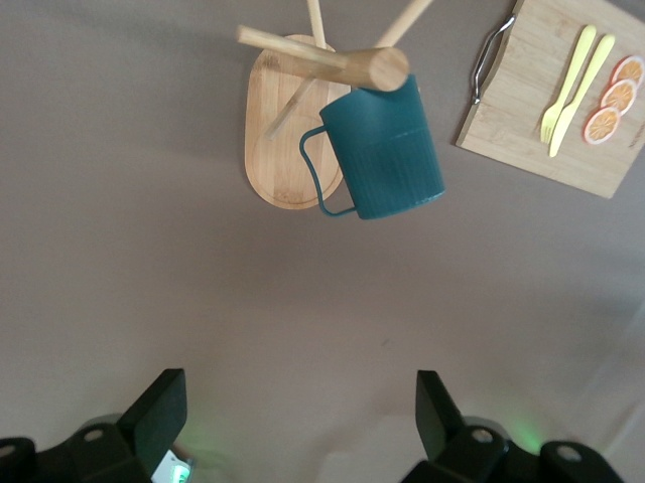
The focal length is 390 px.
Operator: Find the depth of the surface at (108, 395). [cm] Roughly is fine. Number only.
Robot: 62
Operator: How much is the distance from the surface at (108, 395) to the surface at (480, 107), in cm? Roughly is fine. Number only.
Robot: 72
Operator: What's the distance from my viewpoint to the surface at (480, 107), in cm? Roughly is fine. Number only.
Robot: 55
